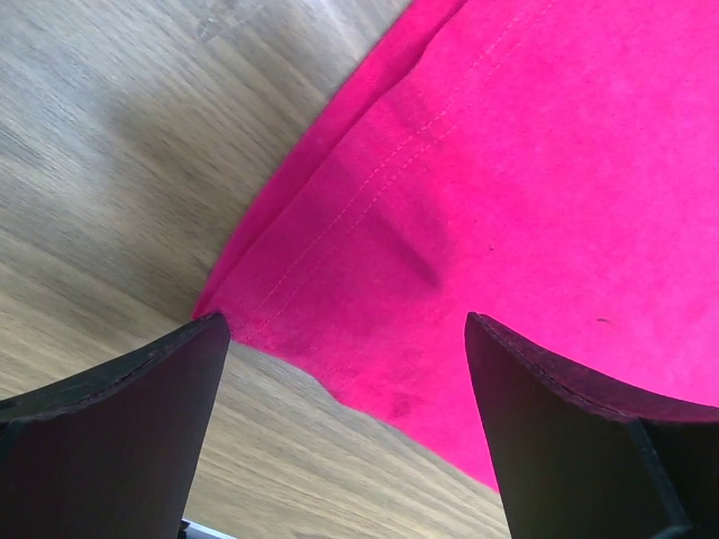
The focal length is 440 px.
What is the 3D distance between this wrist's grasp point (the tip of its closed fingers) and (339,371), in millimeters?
36

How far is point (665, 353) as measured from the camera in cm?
22.2

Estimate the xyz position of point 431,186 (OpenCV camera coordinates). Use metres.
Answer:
(0.023, -0.030, 0.149)

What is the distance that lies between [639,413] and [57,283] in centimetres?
15.6

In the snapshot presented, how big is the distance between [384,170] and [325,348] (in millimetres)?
72

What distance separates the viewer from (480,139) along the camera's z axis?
14.5 centimetres

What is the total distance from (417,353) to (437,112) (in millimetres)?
95

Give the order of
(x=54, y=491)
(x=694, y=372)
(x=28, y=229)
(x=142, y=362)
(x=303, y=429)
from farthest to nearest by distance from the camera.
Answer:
(x=694, y=372), (x=303, y=429), (x=28, y=229), (x=142, y=362), (x=54, y=491)

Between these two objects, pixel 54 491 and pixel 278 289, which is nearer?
pixel 54 491

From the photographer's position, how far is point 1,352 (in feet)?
0.47

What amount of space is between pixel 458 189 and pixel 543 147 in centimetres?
3.3

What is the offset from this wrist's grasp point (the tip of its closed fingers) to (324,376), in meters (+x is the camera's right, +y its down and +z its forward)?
(-0.010, 0.025, 0.028)

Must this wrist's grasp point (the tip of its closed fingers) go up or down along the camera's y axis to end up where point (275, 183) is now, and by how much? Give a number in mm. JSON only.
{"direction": "up", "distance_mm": 45}

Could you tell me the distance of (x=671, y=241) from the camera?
18.6 cm

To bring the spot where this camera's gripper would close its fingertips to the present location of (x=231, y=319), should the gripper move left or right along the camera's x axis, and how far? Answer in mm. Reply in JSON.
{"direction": "left", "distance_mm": 40}

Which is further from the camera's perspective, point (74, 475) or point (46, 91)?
point (46, 91)

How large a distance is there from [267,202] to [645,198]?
146mm

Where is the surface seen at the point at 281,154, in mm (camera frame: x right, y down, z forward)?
(-25, -37, 134)

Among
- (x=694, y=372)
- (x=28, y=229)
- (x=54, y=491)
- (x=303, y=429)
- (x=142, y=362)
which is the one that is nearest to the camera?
(x=54, y=491)

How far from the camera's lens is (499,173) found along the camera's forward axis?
0.500 ft

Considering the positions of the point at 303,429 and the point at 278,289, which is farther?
the point at 303,429

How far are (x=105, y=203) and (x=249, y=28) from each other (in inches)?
2.57

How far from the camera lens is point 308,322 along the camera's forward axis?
163mm

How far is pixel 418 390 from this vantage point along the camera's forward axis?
0.19 metres

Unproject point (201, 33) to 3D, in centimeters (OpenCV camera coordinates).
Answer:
(-4.2, -6.4, 11.4)

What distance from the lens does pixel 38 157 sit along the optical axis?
0.12 meters

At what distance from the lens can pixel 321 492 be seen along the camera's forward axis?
0.695 ft
